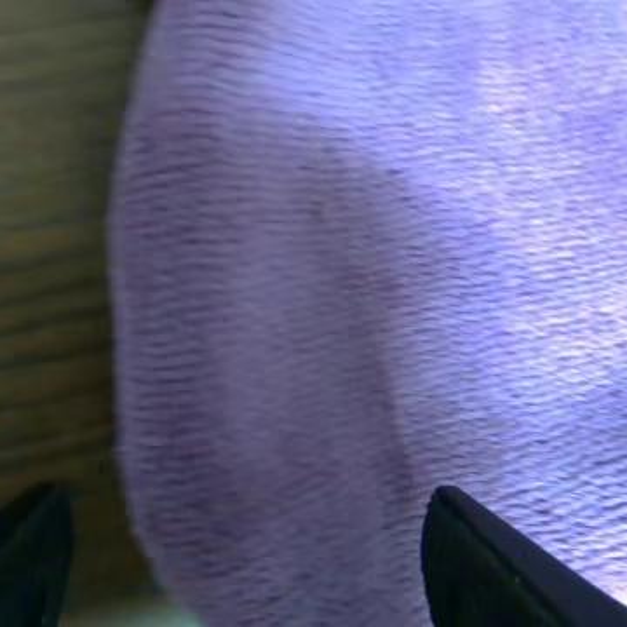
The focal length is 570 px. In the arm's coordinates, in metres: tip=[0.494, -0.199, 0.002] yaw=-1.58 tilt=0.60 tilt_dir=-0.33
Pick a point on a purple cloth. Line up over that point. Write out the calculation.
Purple cloth: at (455, 194)
Spot straight below the gripper: (235, 514)
Gap right in the image ≈ 0.042 m
Gap up in the image ≈ 0.059 m
Image right, in the arm's axes = (cos(yaw), sin(yaw)) = (cos(-1.58), sin(-1.58)) = (-0.009, -1.000)
Image up, in the arm's axes = (-sin(yaw), cos(yaw)) = (1.000, -0.009)
Move = gap right × image right + gap up × image up = 0.042 × (-0.009, -1.000) + 0.059 × (1.000, -0.009) = (0.059, -0.043) m
Target = tip + move = (0.494, -0.199) + (0.059, -0.043) = (0.553, -0.242) m
Length of the move = √(0.059² + (-0.043)²) = 0.073 m
Lined up to begin with (within 0.02 m)? 0.073 ≥ 0.02, so no
